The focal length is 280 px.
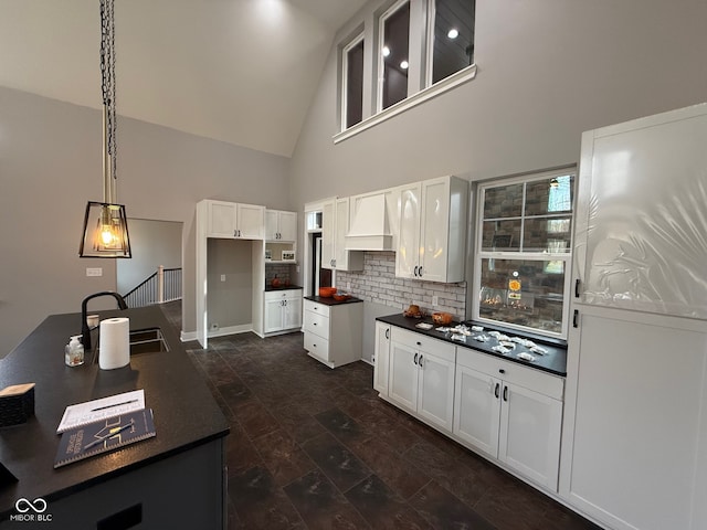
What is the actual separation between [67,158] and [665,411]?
6.73 m

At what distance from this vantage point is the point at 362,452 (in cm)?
238

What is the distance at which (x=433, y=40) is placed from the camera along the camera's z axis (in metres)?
3.38

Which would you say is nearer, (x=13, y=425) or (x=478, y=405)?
(x=13, y=425)

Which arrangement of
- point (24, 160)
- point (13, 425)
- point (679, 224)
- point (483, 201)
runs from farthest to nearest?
point (24, 160) > point (483, 201) > point (679, 224) > point (13, 425)

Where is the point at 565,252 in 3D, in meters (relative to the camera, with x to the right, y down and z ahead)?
(1.83, -0.11, 2.46)

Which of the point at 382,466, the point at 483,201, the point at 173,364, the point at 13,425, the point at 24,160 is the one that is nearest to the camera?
the point at 13,425

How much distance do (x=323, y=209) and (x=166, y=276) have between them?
6.22 m

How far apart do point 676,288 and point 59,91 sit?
22.2 feet

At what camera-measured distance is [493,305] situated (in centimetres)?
295

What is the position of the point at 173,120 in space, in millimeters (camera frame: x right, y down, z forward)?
(-2986, -2398, 4727)

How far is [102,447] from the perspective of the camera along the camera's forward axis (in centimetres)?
102

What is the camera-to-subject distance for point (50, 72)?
3.75 meters

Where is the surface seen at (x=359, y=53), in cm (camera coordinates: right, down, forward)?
(10, -341, 459)

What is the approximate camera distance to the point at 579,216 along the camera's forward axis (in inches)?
70.0

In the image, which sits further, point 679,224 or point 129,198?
point 129,198

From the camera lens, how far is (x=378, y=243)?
350 centimetres

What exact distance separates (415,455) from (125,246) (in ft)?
9.42

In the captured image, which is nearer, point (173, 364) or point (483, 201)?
point (173, 364)

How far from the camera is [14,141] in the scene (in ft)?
12.5

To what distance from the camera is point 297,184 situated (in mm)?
5879

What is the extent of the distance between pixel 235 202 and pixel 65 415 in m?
4.60

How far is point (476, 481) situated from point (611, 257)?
5.88 ft
